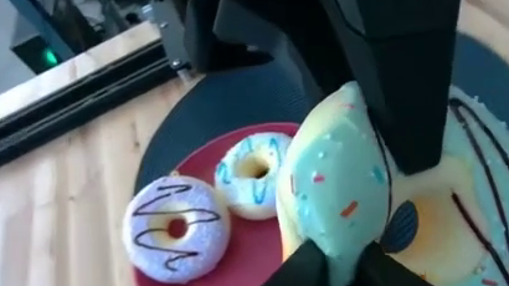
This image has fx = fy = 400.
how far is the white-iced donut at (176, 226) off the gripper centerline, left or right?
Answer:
The side-to-side move that centers the gripper on the white-iced donut at (176, 226) is 4.4 in left.
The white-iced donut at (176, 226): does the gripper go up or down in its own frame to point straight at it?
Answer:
In the gripper's own frame, the vertical direction toward the white-iced donut at (176, 226) is down.
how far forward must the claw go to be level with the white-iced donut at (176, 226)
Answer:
The white-iced donut at (176, 226) lies ahead of the gripper tips, along the gripper axis, by 7.3 in.
